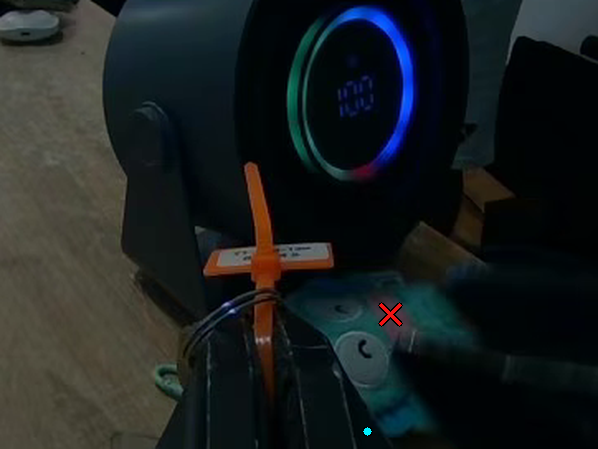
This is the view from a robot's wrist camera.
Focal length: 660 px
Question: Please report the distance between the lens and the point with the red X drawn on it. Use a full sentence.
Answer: The depth of the point with the red X drawn on it is 11.2 inches.

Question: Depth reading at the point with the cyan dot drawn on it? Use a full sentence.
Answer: The z-distance from the camera to the point with the cyan dot drawn on it is 3.1 inches.

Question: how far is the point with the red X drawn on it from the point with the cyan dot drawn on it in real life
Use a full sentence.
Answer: The point with the cyan dot drawn on it and the point with the red X drawn on it are 8.2 inches apart.

